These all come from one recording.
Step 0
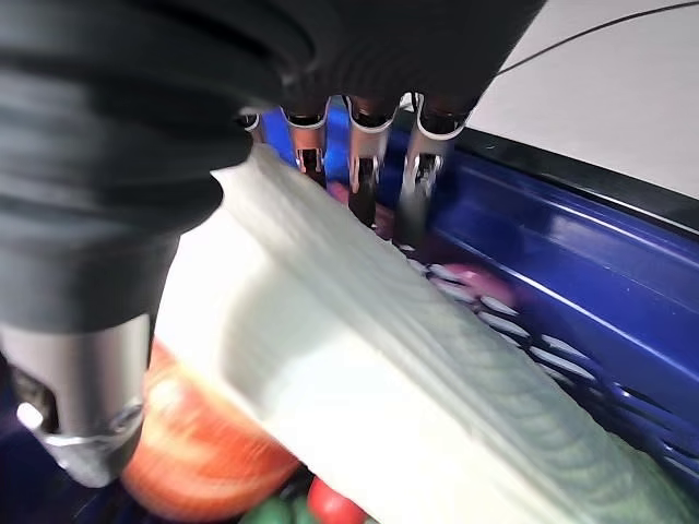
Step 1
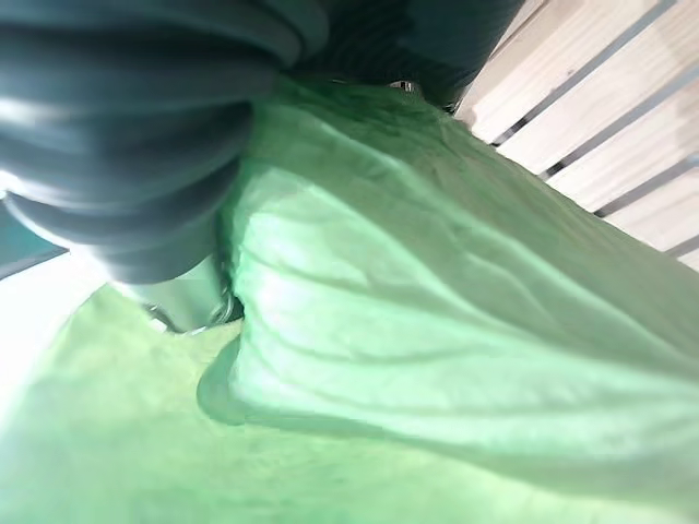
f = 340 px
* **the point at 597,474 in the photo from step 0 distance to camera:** 11 cm
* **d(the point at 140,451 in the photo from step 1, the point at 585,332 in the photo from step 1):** 14 cm
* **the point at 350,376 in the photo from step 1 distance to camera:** 9 cm
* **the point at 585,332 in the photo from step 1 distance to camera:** 8 cm
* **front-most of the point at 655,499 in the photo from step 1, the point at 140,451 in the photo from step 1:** the point at 655,499 in the photo from step 1
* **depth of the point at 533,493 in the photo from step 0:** 10 cm
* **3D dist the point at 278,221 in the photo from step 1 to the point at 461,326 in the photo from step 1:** 5 cm
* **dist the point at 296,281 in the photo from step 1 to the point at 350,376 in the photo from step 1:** 3 cm
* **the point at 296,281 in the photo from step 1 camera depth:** 8 cm
